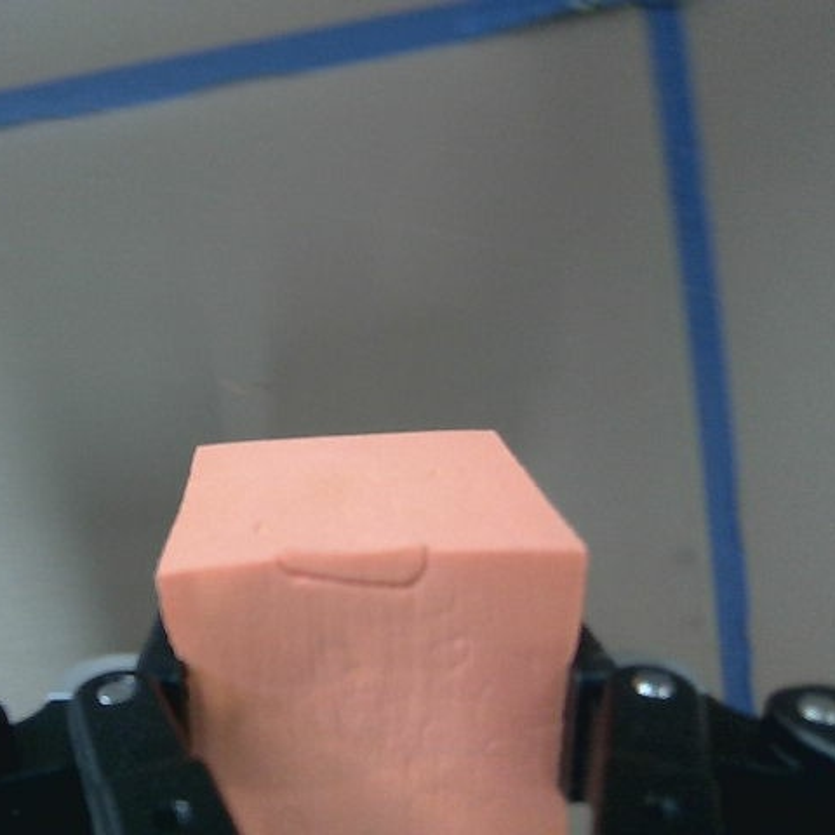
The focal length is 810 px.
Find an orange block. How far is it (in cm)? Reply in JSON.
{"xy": [374, 592], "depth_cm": 11.6}
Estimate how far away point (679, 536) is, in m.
0.231
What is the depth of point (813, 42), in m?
0.205
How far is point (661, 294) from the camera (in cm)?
21.8
